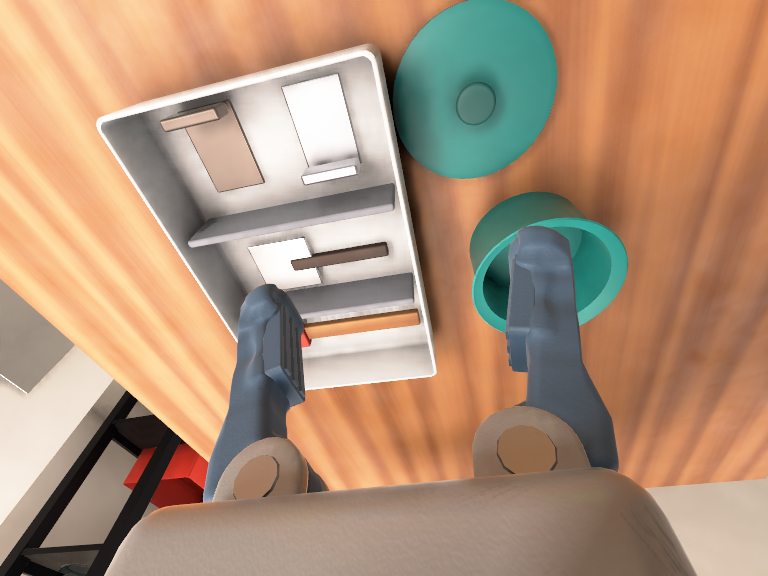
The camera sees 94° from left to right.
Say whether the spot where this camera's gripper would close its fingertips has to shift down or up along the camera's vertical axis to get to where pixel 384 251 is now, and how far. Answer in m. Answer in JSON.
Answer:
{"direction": "up", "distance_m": 0.030}

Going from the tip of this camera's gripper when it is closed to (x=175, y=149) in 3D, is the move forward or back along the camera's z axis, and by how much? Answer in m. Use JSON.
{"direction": "forward", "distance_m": 0.154}

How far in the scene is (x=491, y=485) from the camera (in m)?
0.044

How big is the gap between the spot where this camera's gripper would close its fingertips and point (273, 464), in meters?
0.069

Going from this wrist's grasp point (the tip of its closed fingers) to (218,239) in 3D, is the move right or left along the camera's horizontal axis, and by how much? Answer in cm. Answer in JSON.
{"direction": "left", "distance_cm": 13.1}

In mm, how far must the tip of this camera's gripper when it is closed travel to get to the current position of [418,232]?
202

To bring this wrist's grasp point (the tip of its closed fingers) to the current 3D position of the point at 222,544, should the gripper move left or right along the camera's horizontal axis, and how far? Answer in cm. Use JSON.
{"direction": "left", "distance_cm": 2.5}

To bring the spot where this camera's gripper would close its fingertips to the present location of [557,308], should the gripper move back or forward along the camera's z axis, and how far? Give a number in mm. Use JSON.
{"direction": "back", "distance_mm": 38}

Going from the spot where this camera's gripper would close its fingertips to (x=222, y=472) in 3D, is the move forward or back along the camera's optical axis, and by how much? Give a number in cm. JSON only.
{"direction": "back", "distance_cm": 4.8}

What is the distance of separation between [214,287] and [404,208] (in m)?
0.183

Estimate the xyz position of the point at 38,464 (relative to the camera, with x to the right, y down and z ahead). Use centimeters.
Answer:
(-80.1, 40.9, 83.7)

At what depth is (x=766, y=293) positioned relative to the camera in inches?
13.58

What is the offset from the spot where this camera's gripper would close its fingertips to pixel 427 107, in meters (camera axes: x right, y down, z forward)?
(0.026, -0.123, 0.127)

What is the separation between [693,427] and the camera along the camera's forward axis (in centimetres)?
48.3

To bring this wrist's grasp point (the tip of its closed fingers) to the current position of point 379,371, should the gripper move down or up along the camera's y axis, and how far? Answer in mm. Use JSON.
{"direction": "down", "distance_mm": 89}

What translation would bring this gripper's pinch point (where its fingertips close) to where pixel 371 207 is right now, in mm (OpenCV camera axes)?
(-13, -55, 135)

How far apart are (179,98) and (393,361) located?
0.287 meters

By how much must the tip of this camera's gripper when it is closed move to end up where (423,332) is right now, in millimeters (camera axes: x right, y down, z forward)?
(38, 50, 264)

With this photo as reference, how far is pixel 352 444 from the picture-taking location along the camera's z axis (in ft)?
1.772

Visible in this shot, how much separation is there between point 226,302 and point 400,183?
0.196 m
